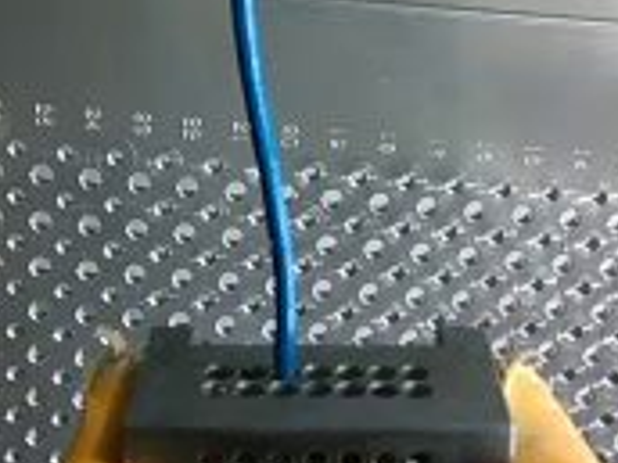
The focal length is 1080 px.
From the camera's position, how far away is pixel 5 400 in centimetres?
47.1

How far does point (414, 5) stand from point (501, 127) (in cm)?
6.1

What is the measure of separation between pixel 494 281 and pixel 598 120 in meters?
0.079

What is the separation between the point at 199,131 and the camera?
43.9 centimetres

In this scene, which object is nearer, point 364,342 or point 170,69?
point 170,69

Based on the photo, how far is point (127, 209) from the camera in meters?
0.447

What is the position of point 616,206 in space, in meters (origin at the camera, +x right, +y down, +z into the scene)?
(0.127, -0.010, 0.450)

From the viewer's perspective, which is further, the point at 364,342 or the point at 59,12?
the point at 364,342

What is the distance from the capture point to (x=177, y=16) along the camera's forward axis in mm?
426

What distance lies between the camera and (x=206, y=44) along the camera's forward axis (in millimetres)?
429

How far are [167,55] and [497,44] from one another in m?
0.131

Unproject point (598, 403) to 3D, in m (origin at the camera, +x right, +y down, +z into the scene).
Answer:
(0.127, 0.076, 0.477)

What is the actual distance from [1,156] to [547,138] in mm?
222

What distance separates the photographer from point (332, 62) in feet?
1.415

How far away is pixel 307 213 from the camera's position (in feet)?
1.477

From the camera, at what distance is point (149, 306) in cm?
46.0

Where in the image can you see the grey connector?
(317, 418)
